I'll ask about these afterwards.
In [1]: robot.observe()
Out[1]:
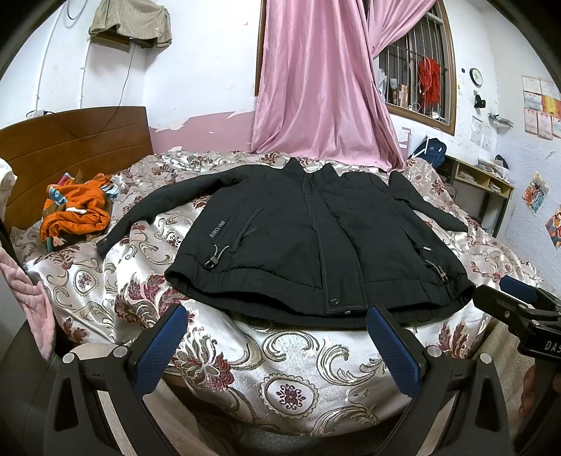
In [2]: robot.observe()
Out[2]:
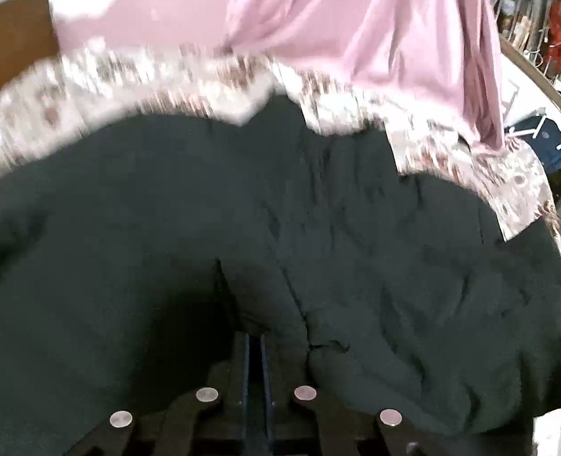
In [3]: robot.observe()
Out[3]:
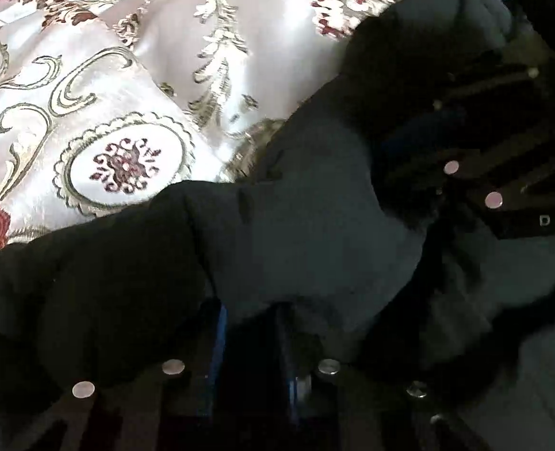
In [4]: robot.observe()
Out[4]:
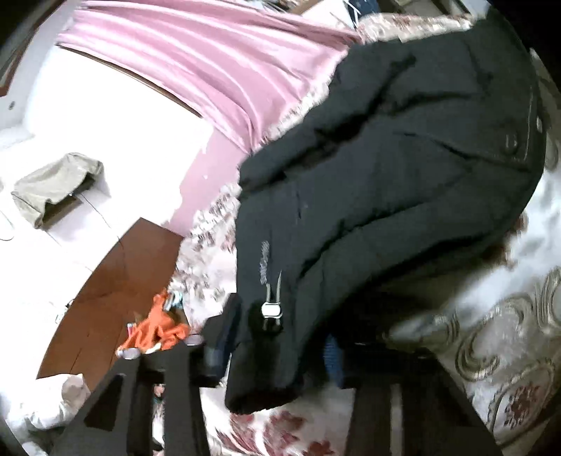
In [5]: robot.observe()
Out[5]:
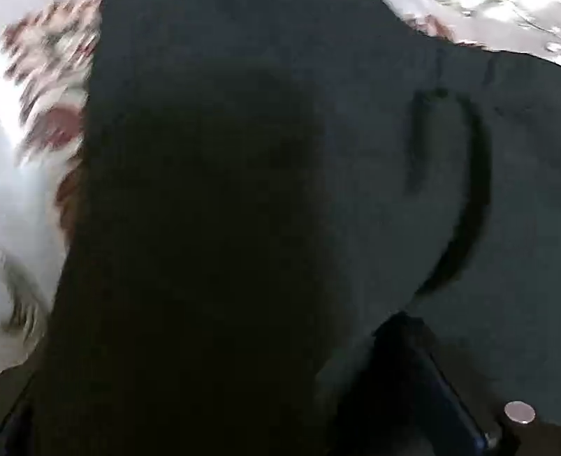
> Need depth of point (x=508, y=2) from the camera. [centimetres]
The depth is 39.8 cm.
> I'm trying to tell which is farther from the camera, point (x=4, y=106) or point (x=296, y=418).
That's point (x=4, y=106).
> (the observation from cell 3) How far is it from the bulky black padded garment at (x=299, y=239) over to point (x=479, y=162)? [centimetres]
Looks like 8.4 cm.
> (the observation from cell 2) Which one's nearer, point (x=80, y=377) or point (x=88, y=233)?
It looks like point (x=80, y=377) is nearer.
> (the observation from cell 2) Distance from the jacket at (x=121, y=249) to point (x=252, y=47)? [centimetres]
Estimated: 90.3 cm.
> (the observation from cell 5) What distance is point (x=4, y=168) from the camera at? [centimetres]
Looks like 14.3 cm.
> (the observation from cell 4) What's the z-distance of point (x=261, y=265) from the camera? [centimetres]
It's 20.5 cm away.
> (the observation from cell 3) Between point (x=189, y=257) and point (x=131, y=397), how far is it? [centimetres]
The distance is about 5.4 cm.
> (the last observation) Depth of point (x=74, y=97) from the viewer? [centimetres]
Its depth is about 15.6 cm.
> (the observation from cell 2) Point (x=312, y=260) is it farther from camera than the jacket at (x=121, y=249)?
Yes.
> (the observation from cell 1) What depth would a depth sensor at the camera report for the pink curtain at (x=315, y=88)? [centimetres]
Maybe 115.9 cm.
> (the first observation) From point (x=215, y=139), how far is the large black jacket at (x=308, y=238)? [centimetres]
Straight line: 138.4 cm.
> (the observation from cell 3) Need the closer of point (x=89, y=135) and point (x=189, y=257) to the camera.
Point (x=189, y=257) is closest.
